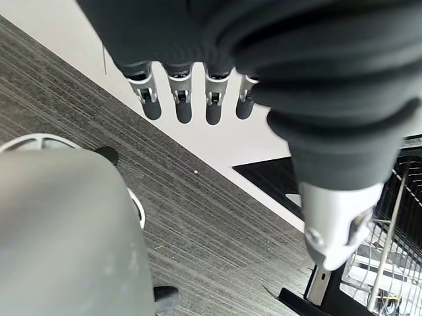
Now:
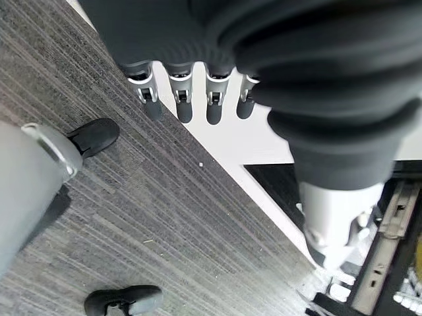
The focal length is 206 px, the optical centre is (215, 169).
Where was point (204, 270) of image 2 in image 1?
[215, 267]
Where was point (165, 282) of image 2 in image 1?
[180, 281]
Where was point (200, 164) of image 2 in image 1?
[195, 172]
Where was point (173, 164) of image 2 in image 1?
[170, 175]
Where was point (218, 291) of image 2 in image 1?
[232, 285]
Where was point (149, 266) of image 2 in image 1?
[163, 269]
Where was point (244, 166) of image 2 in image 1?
[237, 167]
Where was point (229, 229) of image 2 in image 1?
[233, 226]
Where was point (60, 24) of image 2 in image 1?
[55, 75]
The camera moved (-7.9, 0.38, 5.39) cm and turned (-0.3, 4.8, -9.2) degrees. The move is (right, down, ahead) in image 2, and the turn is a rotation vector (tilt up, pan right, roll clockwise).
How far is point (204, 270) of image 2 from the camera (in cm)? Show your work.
Same point in image 1: (215, 267)
Lens distortion: small
Corrected for the turn = (215, 267) rotated by (0.3, -4.8, 9.2) degrees = (182, 264)
Parallax in x = 182 - 204 = -22 px
Pixels from centre = 182 - 215 = -33 px
Depth = (focal length * move right - pixels from centre * move ahead) / parallax = (206 * (-7.9) - (-33) * 5.39) / (-22) = (-1627.4 - (-177.87)) / (-22) = -1449.53 / (-22) = 65.9 cm
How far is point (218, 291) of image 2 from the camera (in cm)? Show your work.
Same point in image 1: (232, 285)
Lens distortion: small
Corrected for the turn = (232, 285) rotated by (0.3, -4.8, 9.2) degrees = (196, 283)
Parallax in x = 196 - 218 = -22 px
Pixels from centre = 196 - 215 = -19 px
Depth = (focal length * move right - pixels from centre * move ahead) / parallax = (206 * (-7.9) - (-19) * 5.39) / (-22) = (-1627.4 - (-102.41)) / (-22) = -1524.99 / (-22) = 69.3 cm
